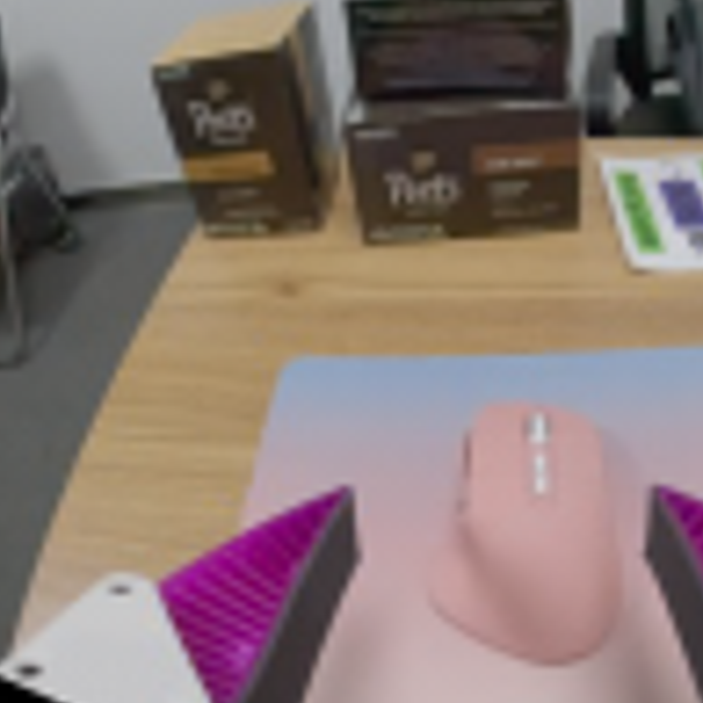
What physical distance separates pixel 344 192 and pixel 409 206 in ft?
0.34

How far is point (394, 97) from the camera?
14.62 inches

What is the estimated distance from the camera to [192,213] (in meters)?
1.98

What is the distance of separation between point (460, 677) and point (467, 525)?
0.07 metres

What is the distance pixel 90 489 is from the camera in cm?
34.2

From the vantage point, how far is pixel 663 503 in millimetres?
134

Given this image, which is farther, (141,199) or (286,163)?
(141,199)

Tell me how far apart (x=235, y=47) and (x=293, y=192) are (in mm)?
112

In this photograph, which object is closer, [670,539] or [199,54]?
[670,539]

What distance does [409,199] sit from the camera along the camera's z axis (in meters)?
0.40

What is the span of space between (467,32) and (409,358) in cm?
19.3

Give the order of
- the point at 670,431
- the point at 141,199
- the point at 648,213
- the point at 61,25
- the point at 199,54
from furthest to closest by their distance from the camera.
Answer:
the point at 141,199
the point at 61,25
the point at 648,213
the point at 199,54
the point at 670,431

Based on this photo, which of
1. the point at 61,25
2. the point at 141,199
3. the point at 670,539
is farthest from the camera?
the point at 141,199

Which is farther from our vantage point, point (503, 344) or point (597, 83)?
point (597, 83)

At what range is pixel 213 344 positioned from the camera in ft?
1.33

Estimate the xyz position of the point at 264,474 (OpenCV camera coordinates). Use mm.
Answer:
(-47, 64, 325)

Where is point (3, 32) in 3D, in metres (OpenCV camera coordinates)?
(-1.224, -0.955, 1.660)

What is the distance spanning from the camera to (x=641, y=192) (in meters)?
0.42

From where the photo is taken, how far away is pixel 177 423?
365mm

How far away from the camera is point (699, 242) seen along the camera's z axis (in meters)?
0.37

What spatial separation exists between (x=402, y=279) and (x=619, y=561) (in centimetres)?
23.3

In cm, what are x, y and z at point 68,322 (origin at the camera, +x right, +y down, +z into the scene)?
(-82.8, -5.3, 170.8)

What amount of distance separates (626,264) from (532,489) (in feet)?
0.65
